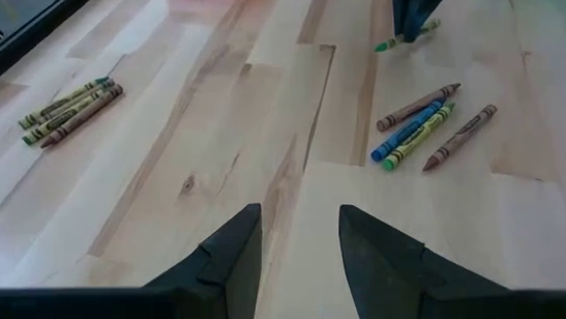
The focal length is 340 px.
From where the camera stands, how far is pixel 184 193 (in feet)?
0.816

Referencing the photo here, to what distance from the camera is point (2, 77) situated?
1.168ft

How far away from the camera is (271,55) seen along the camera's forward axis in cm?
35.1

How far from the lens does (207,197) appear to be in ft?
0.805

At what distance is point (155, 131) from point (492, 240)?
10.51 inches

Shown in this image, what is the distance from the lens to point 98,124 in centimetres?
30.1

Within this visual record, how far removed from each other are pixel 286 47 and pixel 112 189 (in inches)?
8.78

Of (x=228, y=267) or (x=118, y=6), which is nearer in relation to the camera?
(x=228, y=267)

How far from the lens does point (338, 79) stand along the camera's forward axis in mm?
320

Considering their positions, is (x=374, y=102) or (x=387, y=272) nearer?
(x=387, y=272)

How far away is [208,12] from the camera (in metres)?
0.417

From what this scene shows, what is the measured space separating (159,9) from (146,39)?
6.9 cm

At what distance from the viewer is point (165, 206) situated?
0.242m

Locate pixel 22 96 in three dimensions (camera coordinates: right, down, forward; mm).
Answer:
(-270, -65, 333)

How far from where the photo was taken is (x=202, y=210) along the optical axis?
0.239 metres

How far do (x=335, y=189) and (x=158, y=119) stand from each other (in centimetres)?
17.1

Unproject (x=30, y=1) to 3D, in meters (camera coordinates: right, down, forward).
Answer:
(-1.784, -1.115, 2.279)

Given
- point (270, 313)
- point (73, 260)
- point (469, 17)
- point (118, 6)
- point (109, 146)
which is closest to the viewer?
point (270, 313)

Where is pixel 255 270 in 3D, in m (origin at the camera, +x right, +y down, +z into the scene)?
(-0.007, 0.029, 0.086)

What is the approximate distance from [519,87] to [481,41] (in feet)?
0.234

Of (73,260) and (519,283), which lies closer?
(519,283)

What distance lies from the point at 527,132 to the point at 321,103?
163mm

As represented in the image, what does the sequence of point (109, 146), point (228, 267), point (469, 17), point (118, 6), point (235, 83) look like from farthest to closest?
point (118, 6)
point (469, 17)
point (235, 83)
point (109, 146)
point (228, 267)
